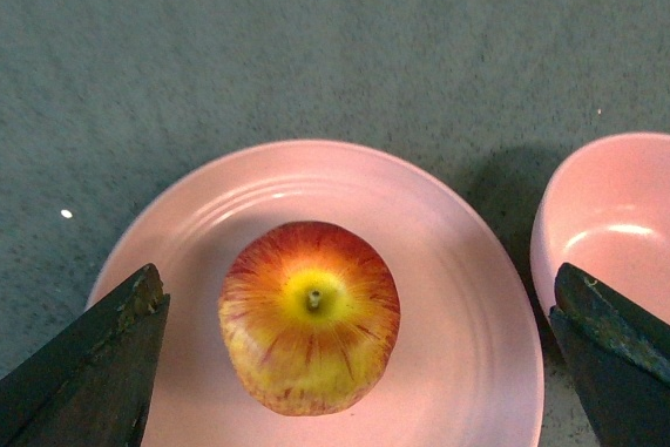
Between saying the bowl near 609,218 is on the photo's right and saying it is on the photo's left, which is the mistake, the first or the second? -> the second
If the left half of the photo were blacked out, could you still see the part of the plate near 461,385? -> yes
